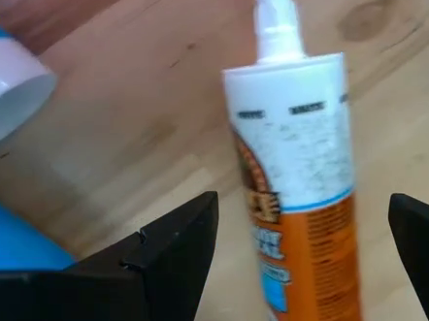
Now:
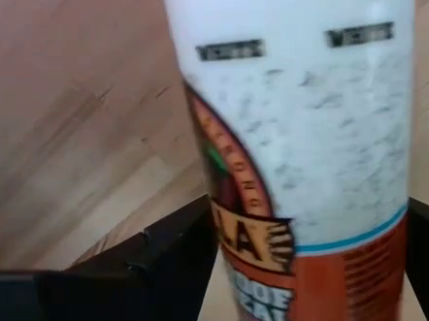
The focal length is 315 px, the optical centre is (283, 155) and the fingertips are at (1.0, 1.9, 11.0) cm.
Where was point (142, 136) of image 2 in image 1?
[196, 154]
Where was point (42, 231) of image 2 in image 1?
[111, 217]
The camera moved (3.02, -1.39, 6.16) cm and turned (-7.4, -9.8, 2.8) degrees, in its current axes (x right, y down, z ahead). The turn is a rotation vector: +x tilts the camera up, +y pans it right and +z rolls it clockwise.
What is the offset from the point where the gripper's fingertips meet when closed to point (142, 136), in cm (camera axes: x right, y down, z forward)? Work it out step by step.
Match in image 1: (196, 154)
Lens distortion: small
Without the rotation = (196, 154) rotated by (7.4, 9.8, -2.8) degrees = (251, 117)
Shift in x = 251 - 142 = 109 px
Pixels from centre = 251 - 283 = -32 px
Depth = (focal length * move right - pixels from centre * move ahead) / shift = (315 * 3.02 - (-32) * 6.16) / 109 = (951.3 - (-197.12)) / 109 = 1148.42 / 109 = 10.5 cm
Right of the camera = (x - centre x) * depth / focal length = (142 - 283) * 10.5 / 315 = -4.7 cm
Down from the camera = (y - centre y) * depth / focal length = (136 - 155) * 10.5 / 315 = -0.6 cm
From the fingertips = (right, down, depth) - fingertips = (-4.7, -0.6, 10.5) - (1.0, 1.9, 11.0) = (-5.7, -2.5, -0.5) cm
Between the fingers? no
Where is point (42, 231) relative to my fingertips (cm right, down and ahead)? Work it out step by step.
Match in image 1: (111, 217)
Lens distortion: small
Without the rotation = (111, 217) rotated by (7.4, 9.8, -2.8) degrees = (180, 179)
Shift in x = 180 - 42 = 138 px
Pixels from centre = 180 - 283 = -103 px
Depth = (focal length * move right - pixels from centre * move ahead) / shift = (315 * 3.02 - (-103) * 6.16) / 138 = (951.3 - (-634.48)) / 138 = 1585.78 / 138 = 11.5 cm
Right of the camera = (x - centre x) * depth / focal length = (42 - 283) * 11.5 / 315 = -8.8 cm
Down from the camera = (y - centre y) * depth / focal length = (231 - 155) * 11.5 / 315 = 2.8 cm
From the fingertips = (right, down, depth) - fingertips = (-8.8, 2.8, 11.5) - (1.0, 1.9, 11.0) = (-9.8, 0.9, 0.5) cm
Between the fingers? no
